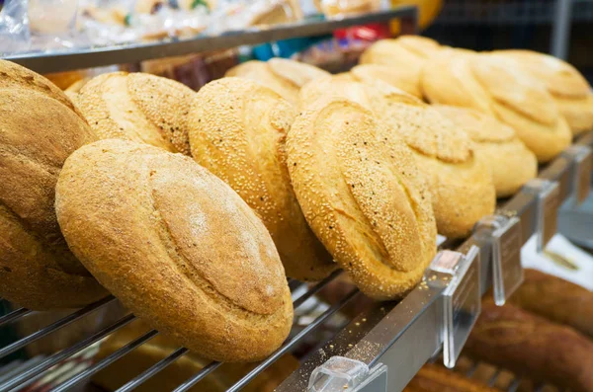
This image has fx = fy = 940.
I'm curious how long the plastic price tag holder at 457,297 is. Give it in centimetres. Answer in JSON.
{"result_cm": 9.0}
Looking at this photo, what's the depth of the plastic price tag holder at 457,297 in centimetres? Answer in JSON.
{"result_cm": 71.9}
